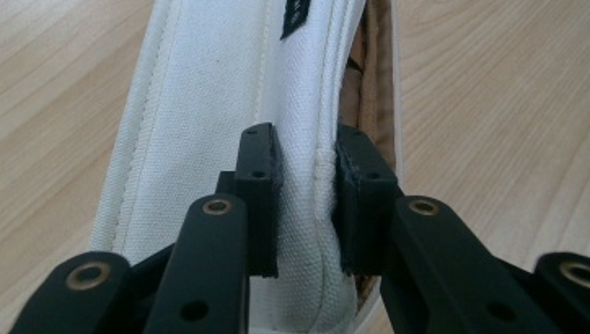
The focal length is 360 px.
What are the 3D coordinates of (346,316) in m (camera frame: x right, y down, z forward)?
(0.013, 0.039, 0.093)

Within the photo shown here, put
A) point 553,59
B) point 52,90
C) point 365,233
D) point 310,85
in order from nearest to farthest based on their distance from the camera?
point 365,233
point 310,85
point 52,90
point 553,59

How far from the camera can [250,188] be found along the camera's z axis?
8.1 cm

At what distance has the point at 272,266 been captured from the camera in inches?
3.39

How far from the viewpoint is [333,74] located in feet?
0.36

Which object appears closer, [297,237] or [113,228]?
[297,237]

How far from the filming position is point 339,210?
0.309 feet

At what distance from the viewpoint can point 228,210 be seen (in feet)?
0.24

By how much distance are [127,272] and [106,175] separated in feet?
0.32

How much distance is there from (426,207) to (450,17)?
6.41 inches

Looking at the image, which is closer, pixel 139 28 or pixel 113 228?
pixel 113 228

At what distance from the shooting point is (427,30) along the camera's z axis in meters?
0.19

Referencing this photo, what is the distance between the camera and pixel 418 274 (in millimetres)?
65

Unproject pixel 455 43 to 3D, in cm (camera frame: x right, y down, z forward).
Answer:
(8.6, -6.7, 19.3)

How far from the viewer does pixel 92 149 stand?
149mm

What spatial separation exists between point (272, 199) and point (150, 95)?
110mm

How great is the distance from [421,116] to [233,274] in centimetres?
14.5
